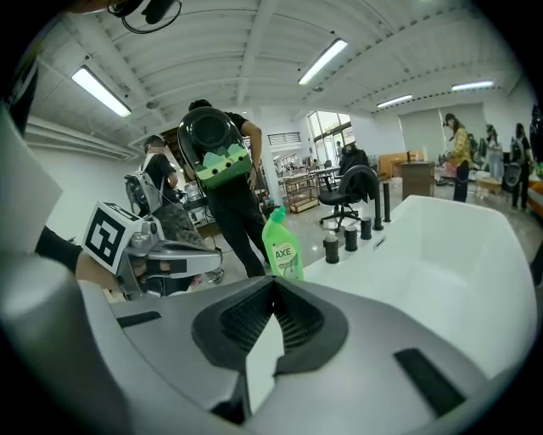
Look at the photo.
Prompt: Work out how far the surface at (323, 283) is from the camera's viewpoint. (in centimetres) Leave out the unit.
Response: 33

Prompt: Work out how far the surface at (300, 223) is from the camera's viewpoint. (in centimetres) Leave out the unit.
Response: 215

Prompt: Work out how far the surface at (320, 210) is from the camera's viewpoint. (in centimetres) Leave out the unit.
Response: 250

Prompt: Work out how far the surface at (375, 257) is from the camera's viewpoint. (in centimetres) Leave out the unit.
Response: 36

